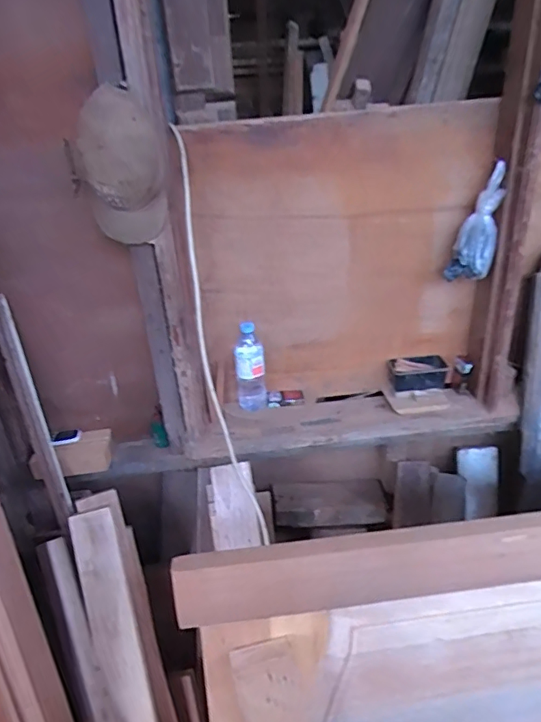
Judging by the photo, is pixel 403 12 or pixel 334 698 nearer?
pixel 334 698

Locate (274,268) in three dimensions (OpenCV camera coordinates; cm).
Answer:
(1.0, -21.2, 114.6)

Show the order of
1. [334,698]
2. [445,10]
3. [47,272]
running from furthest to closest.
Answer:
1. [47,272]
2. [445,10]
3. [334,698]

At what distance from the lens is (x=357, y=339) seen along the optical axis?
1271mm

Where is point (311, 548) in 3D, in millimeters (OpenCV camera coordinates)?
(58, 267, 710)

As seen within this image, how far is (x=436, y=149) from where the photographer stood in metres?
1.04

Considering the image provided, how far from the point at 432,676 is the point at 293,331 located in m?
0.76

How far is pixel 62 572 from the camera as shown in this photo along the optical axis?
42.51 inches

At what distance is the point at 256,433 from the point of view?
1237 millimetres

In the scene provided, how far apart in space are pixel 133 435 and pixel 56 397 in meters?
0.22

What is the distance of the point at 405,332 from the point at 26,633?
3.427 feet

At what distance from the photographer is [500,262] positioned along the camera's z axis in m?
1.09

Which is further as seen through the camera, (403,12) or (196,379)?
(196,379)

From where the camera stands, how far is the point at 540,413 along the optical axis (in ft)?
4.01

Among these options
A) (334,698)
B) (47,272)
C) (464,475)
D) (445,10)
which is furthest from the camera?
(464,475)

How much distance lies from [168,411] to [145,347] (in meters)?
0.16

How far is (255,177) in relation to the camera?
1.02 meters

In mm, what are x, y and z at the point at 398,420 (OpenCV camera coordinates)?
(321, 150, 1253)

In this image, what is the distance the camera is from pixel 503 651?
2.594 ft

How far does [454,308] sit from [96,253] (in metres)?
0.85

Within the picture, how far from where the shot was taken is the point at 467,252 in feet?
3.50

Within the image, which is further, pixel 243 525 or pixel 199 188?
pixel 243 525

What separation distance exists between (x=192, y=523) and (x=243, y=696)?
65.7cm
